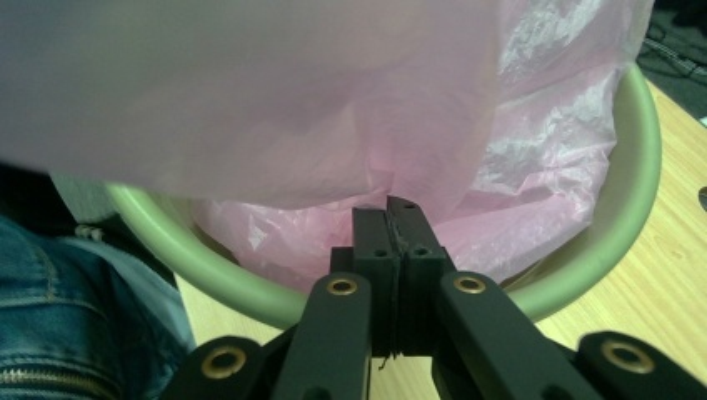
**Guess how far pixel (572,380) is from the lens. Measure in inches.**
1.9 in

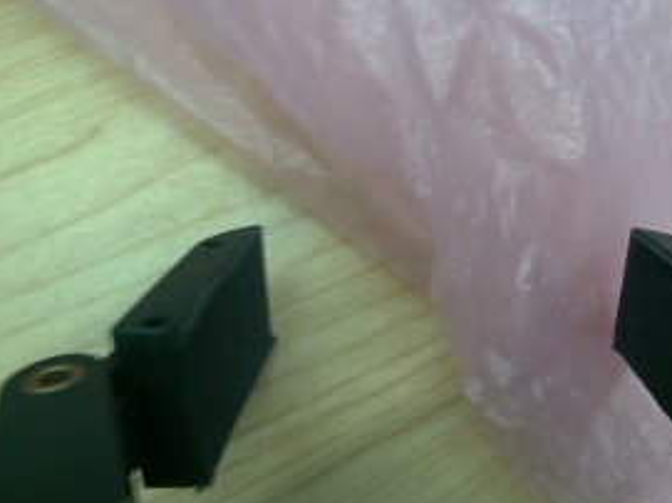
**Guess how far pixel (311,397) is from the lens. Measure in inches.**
4.0 in

